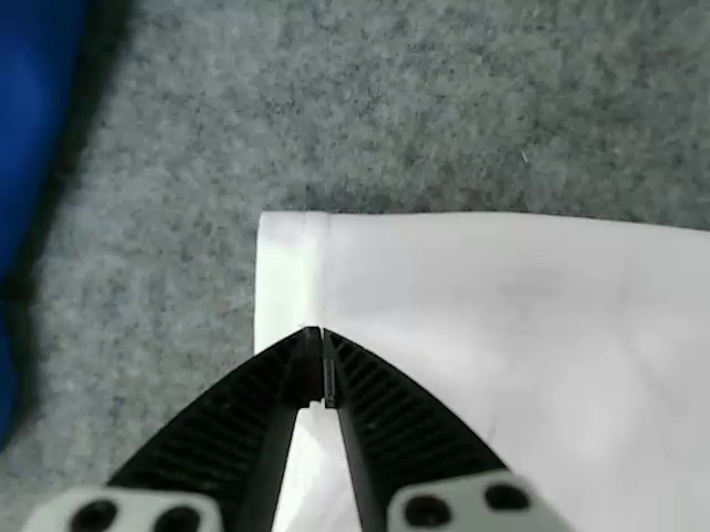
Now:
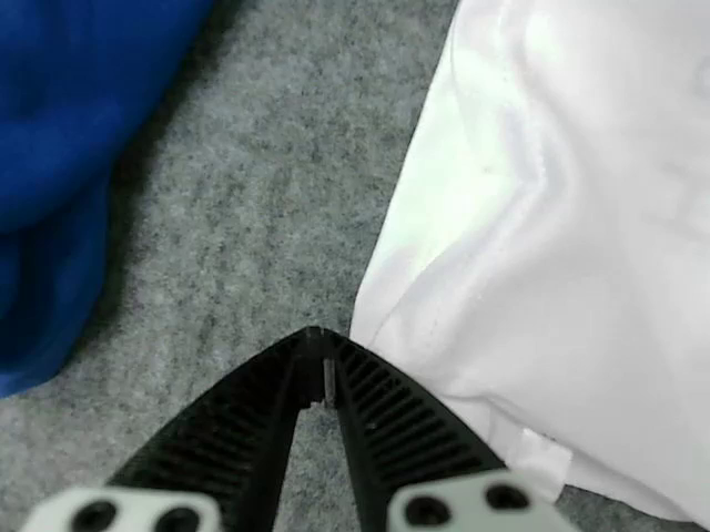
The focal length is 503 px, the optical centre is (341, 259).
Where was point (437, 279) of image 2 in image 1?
hidden
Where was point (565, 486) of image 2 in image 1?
hidden
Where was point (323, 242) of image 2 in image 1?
[206, 328]
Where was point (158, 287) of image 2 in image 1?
[67, 378]
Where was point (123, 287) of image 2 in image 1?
[37, 381]
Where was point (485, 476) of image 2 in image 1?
on the gripper
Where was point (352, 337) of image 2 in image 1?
hidden
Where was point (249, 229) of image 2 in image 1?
[137, 324]
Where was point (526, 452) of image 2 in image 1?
hidden
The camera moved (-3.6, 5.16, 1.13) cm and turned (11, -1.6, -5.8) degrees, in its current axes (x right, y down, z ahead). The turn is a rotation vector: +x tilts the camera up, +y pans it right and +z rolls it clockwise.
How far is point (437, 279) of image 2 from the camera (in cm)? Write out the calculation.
Same point in image 1: hidden, so can't triangulate
Depth by eye ≈ 12.9 cm
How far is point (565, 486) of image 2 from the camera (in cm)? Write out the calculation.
Same point in image 1: hidden, so can't triangulate
Depth by eye ≈ 14.1 cm
